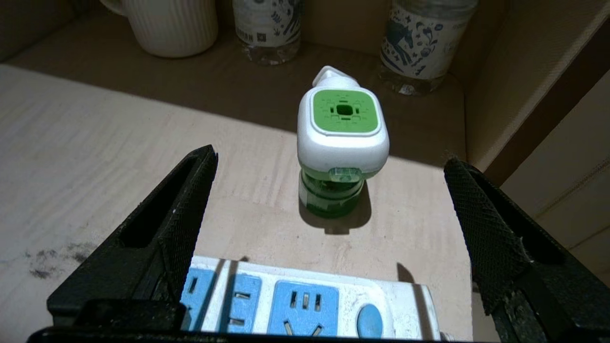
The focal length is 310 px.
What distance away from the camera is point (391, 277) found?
191 mm

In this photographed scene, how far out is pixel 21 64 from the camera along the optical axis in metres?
0.32

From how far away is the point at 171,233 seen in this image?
7.9cm

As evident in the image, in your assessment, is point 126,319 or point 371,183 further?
point 371,183

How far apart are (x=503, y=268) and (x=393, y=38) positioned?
0.24m

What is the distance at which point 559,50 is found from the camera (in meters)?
0.17

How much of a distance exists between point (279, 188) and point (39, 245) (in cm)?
16.5

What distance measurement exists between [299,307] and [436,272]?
9.5 cm

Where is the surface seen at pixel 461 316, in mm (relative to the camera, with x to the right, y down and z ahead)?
(89, 82, 176)

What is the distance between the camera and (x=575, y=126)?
0.18 meters

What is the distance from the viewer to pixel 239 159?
25.1 centimetres

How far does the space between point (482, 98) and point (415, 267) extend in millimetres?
164

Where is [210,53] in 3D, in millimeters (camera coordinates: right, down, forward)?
(-106, -132, 342)

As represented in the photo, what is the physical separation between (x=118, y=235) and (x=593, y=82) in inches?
8.81

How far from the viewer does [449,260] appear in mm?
199

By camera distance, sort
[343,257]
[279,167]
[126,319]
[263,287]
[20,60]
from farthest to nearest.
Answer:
[20,60], [279,167], [343,257], [263,287], [126,319]

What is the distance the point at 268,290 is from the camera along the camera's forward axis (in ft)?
0.52

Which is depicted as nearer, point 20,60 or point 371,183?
point 371,183

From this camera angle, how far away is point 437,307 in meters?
0.18

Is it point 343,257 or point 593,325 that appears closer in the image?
point 593,325

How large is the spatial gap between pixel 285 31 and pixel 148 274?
287 mm

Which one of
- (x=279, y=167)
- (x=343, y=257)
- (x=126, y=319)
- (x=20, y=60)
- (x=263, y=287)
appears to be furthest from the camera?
(x=20, y=60)

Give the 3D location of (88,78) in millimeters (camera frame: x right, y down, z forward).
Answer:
(-219, -95, 309)
